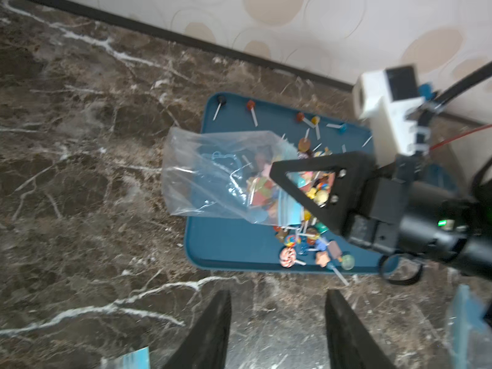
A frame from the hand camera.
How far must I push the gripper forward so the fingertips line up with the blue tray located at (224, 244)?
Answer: The forward distance from the fingertips along the gripper's pointing direction to the blue tray located at (224, 244) is 6.9 in.
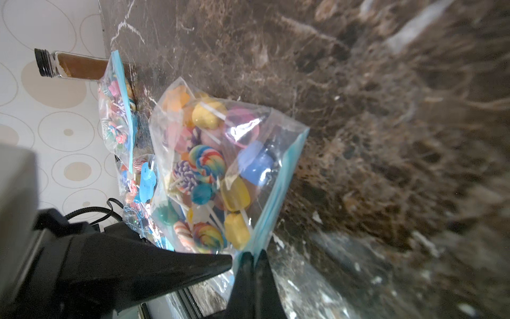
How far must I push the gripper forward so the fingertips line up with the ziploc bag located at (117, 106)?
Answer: The forward distance from the fingertips along the gripper's pointing direction to the ziploc bag located at (117, 106) is 8.6 in.
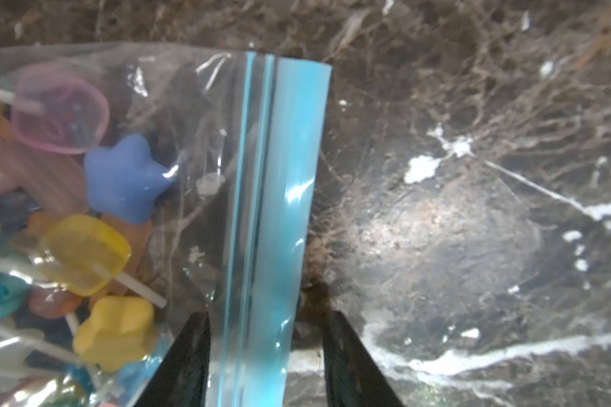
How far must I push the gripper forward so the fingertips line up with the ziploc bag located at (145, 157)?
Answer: The forward distance from the fingertips along the gripper's pointing direction to the ziploc bag located at (145, 157) is 0.6 in.
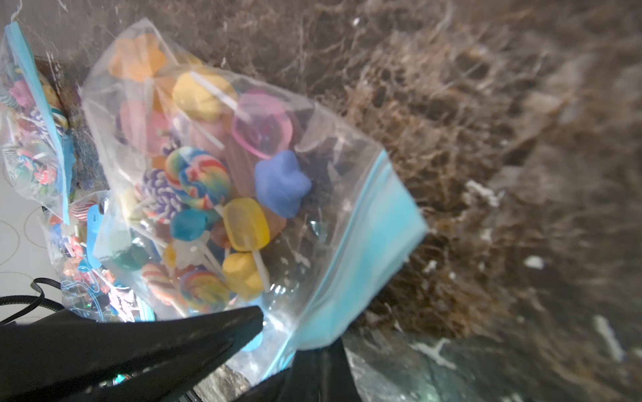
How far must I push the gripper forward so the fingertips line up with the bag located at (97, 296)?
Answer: The forward distance from the fingertips along the gripper's pointing direction to the bag located at (97, 296) is 4.4 in.
